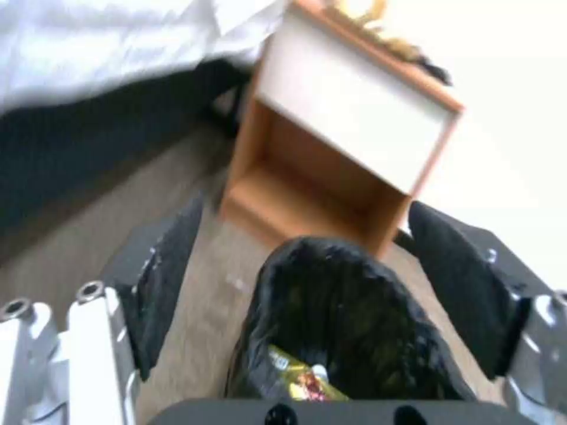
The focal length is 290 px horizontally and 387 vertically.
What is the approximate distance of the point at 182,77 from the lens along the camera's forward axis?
0.527 meters

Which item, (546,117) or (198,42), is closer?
(198,42)

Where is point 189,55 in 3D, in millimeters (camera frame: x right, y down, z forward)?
(-127, -161, 395)

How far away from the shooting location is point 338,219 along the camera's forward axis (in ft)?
2.859

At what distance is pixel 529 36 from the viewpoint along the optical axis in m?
0.785

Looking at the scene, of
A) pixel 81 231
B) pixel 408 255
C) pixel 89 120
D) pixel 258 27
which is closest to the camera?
pixel 89 120

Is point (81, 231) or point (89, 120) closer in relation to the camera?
point (89, 120)

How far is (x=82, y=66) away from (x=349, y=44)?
44.0cm

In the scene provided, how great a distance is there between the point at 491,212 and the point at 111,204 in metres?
1.132

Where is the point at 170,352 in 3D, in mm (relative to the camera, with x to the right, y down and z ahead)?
(-196, 186, 504)

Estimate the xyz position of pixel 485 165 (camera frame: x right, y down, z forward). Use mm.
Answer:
(653, -110, 913)

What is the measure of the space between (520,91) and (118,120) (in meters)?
1.033

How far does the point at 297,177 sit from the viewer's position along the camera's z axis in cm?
94.1

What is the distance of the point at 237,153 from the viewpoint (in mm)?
689

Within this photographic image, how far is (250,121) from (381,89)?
28.6 cm

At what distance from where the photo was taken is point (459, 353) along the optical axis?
835 millimetres

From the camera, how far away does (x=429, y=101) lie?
21.20 inches

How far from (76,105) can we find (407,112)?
0.534 m

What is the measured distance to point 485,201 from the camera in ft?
3.108

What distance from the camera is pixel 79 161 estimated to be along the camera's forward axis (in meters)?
0.370

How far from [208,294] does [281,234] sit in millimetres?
221

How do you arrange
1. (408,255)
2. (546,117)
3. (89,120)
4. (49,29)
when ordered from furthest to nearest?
(408,255) → (546,117) → (89,120) → (49,29)
